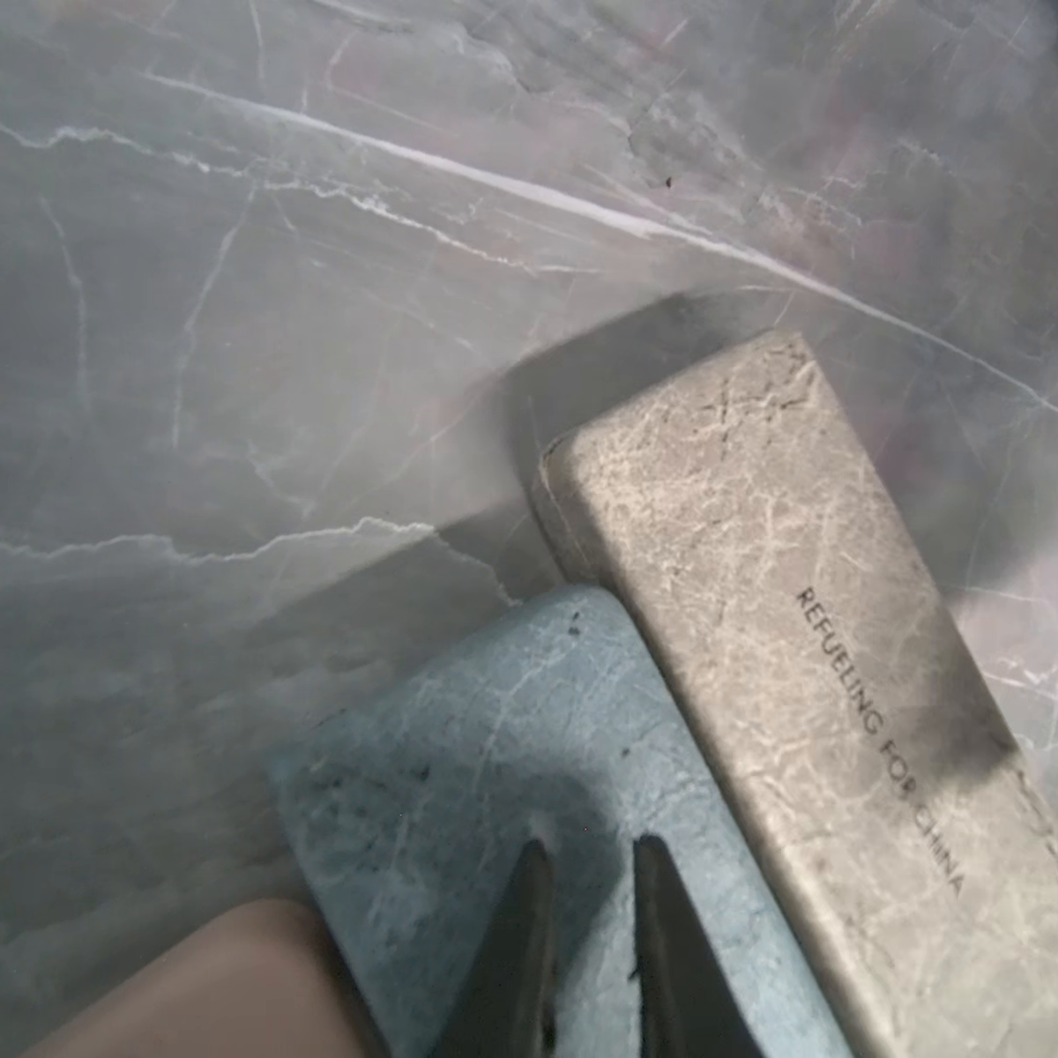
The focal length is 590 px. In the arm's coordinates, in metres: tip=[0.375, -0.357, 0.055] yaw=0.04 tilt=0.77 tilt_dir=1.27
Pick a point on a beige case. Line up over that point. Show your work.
Beige case: at (712, 501)
Where the gripper would land: (606, 855)
Gap right in the picture ≈ 0.021 m
Gap up in the picture ≈ 0.059 m
Picture right, in the arm's axes = (cos(yaw), sin(yaw)) = (cos(0.04), sin(0.04)) = (0.999, 0.040)
Picture up, in the arm's axes = (-sin(yaw), cos(yaw)) = (-0.040, 0.999)
Move = gap right × picture right + gap up × picture up = 0.021 × (0.999, 0.040) + 0.059 × (-0.040, 0.999) = (0.019, 0.060) m
New position = tip + move = (0.375, -0.357) + (0.019, 0.060) = (0.394, -0.297) m
Distance to move = √(0.019² + 0.060²) = 0.063 m
Lined up to begin with (within 0.02 m)? 0.063 ≥ 0.02, so no
